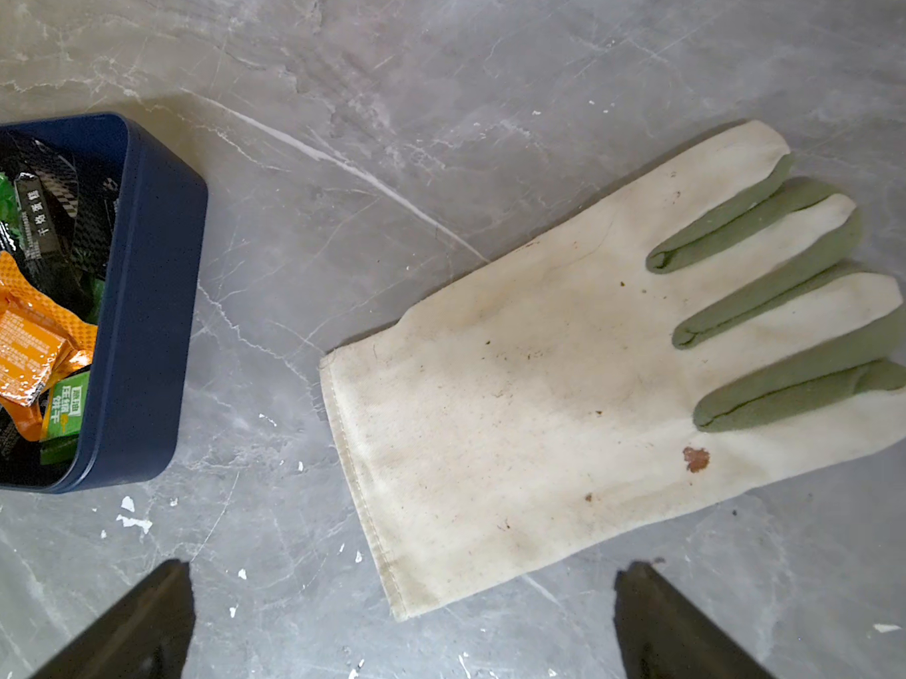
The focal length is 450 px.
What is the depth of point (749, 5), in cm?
24.1
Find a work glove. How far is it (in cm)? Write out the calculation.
Pixel: (538, 377)
Edges: (339, 454), (861, 269)
Span in pixels = √((861 - 339)² + (454 - 269)²) = 554 px
True span ≈ 25.0 cm
Distance from the camera = focal length · true span / span in pixels = 450 · 25.0 / 554 = 20.3 cm
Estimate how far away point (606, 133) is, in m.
0.244
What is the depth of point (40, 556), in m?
0.267
